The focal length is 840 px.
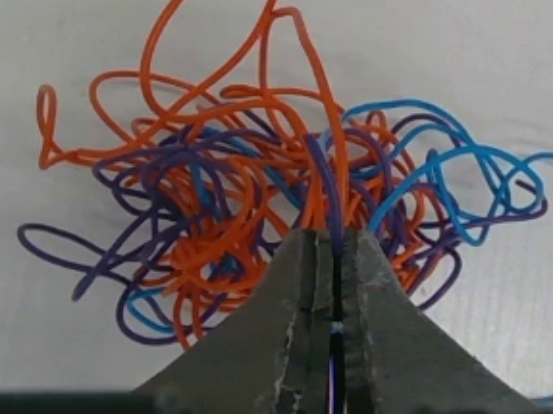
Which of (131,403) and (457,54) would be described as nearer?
(131,403)

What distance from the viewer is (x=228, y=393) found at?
0.260ft

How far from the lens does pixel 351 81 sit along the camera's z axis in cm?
26.0

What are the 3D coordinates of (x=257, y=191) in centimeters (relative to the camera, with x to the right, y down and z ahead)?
(-0.5, -0.4, 22.3)

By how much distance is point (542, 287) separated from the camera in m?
0.257

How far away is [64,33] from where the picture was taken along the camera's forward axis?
0.257m

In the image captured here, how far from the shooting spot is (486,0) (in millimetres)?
265

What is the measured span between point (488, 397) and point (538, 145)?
0.201 meters

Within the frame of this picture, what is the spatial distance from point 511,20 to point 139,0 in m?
0.119

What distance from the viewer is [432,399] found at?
0.077 meters

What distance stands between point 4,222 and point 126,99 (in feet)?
0.164

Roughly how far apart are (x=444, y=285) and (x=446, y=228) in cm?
1.8

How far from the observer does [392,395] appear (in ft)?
0.254

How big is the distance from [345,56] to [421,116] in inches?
1.19

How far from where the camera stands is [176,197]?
0.234 m

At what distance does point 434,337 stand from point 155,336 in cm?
16.5

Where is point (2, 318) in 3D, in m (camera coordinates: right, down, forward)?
(-0.077, 0.031, 0.248)

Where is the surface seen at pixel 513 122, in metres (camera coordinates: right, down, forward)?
(0.076, -0.027, 0.262)

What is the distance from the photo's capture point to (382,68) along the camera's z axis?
0.261m
